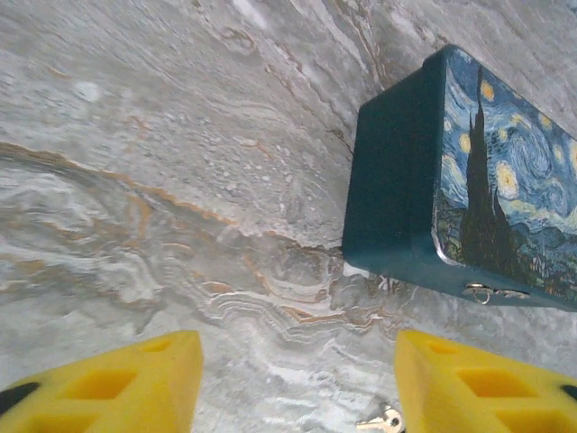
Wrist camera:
(1) Using depth, how far is the spot at <105, 386> from the key at <383, 420>?
Solution: Approximately 204 mm.
(2) Using depth, how far is the spot at <215, 333> from the spot at <378, 297>?
Solution: Approximately 113 mm.
(3) Using depth, how far is the spot at <436, 215> from the spot at <289, 84>?
Solution: Approximately 128 mm.
